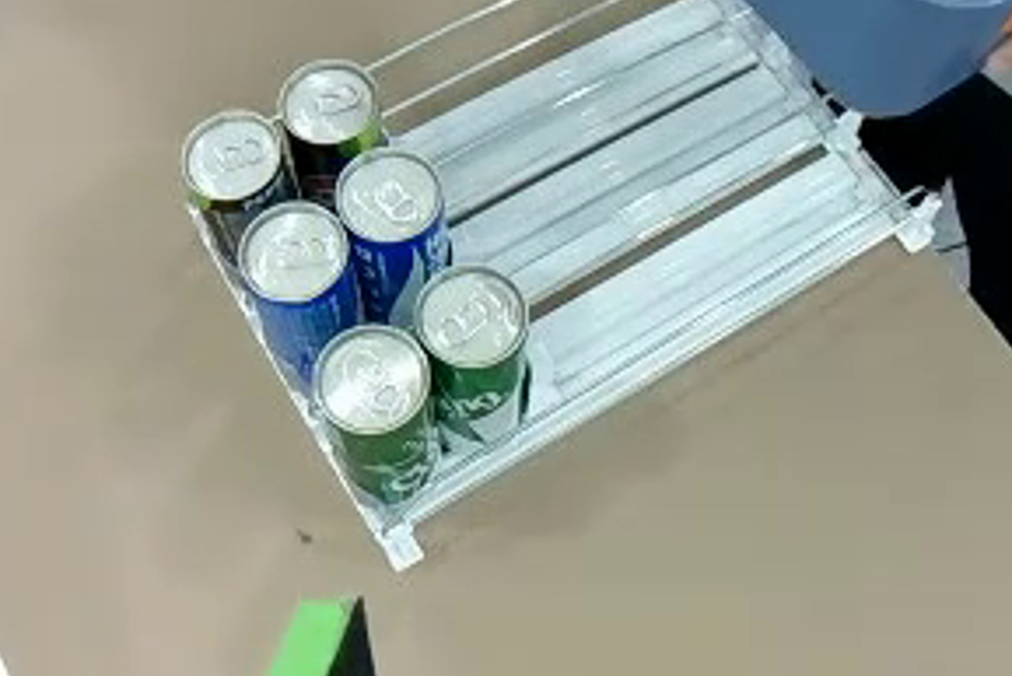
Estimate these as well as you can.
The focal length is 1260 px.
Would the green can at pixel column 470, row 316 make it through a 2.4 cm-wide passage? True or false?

false

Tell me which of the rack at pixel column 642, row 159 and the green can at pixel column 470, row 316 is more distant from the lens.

the rack

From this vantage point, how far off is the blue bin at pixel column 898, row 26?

about 47.2 cm

